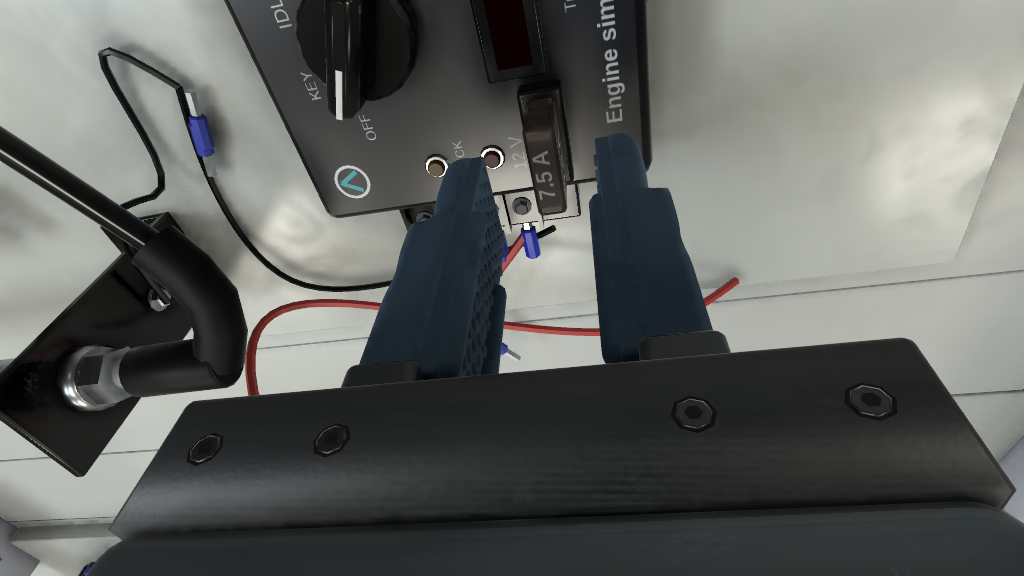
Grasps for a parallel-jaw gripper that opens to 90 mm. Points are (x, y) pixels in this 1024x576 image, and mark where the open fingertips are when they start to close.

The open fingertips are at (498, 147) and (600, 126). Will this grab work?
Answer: Yes

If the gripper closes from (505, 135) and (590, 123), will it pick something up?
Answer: Yes

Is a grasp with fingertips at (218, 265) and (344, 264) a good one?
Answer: No

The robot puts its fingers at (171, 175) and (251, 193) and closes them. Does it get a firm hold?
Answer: No

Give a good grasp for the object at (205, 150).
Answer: [[137, 195], [190, 73]]

